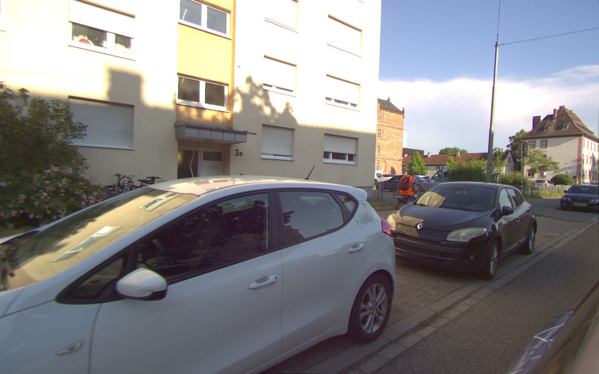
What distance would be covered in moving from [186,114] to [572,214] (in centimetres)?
1734

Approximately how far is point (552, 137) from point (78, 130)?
291 feet

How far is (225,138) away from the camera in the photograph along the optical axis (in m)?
10.7

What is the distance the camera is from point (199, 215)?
3248mm

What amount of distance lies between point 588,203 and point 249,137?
1801cm

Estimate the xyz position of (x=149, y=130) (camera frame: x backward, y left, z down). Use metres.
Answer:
(-10.25, 4.83, -1.69)

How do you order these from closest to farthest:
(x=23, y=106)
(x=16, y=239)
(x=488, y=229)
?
1. (x=16, y=239)
2. (x=488, y=229)
3. (x=23, y=106)

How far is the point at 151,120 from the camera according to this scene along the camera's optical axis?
1028 centimetres

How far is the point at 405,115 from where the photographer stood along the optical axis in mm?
77847

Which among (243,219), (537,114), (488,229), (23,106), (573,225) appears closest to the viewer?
(243,219)

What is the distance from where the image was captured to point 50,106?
8.21 metres

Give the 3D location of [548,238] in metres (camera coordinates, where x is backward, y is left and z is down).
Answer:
(-8.28, -6.77, 1.41)

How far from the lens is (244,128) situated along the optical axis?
1233cm

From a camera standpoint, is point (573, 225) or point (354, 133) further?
point (354, 133)

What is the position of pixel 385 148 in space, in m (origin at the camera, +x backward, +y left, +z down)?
(-74.16, -21.47, -8.01)

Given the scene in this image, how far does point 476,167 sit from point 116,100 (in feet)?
80.6

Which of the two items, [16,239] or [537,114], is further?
[537,114]

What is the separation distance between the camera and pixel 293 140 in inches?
549

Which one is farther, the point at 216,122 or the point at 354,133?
the point at 354,133

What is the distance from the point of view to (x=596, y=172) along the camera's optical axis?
238 ft

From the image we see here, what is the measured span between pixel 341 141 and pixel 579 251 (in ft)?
34.2

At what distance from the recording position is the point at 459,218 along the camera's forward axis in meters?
4.80

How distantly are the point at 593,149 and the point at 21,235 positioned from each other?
319ft
